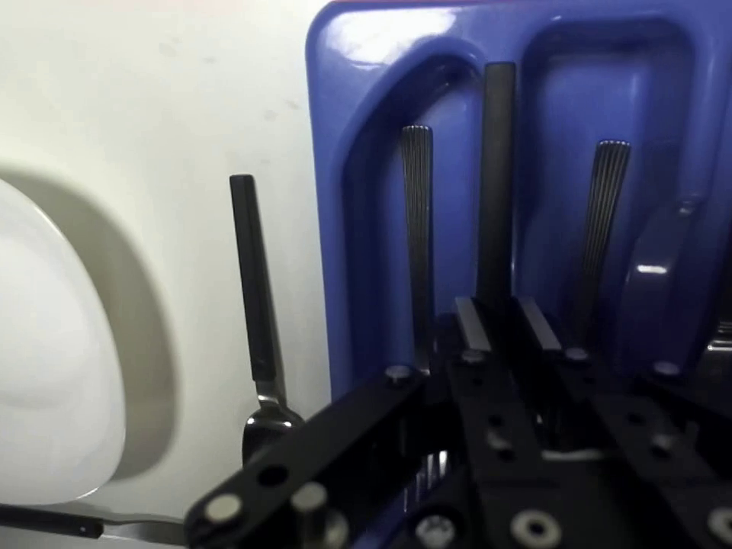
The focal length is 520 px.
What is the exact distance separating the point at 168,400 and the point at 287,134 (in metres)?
0.181

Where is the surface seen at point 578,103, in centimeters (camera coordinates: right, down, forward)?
(9.0, -7.3, 21.7)

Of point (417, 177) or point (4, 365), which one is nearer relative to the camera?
point (417, 177)

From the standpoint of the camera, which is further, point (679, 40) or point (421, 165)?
point (421, 165)

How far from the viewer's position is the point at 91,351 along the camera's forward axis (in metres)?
0.323

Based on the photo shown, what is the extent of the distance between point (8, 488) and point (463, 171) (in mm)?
344

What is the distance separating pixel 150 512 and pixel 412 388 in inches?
12.64

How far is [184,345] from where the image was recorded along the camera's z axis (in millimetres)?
311

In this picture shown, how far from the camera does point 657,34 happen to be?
17.9 cm

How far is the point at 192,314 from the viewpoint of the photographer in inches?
11.91

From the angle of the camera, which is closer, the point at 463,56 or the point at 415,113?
the point at 463,56

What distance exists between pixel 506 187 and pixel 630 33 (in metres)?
0.082

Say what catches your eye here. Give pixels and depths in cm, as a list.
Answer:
- ridged handle [416,191]: 23.8 cm
- blue cutlery tray [331,229]: 21.8 cm
- black-handled spoon [251,268]: 27.8 cm

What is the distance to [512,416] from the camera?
9.7 cm

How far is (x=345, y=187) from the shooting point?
0.214m

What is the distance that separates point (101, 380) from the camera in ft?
1.069

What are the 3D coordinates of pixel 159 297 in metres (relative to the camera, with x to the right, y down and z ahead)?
(-0.117, 0.013, 0.304)

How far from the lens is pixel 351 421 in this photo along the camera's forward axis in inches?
4.14
